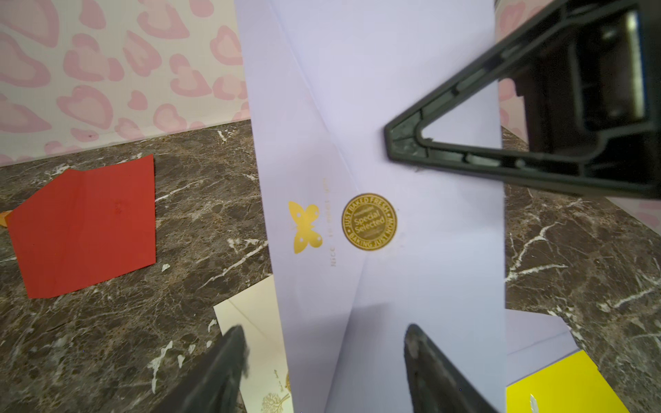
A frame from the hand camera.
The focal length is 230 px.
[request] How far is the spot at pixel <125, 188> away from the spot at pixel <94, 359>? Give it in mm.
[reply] approximately 231 millimetres
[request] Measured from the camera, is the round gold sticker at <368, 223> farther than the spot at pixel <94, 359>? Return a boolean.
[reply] false
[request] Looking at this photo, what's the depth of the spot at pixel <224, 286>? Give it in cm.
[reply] approximately 29.3 centimetres
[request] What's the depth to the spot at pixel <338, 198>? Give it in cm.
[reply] approximately 10.4 centimetres
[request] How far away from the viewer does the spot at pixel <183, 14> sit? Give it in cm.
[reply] approximately 37.9 centimetres
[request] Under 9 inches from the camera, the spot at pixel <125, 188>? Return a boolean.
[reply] false
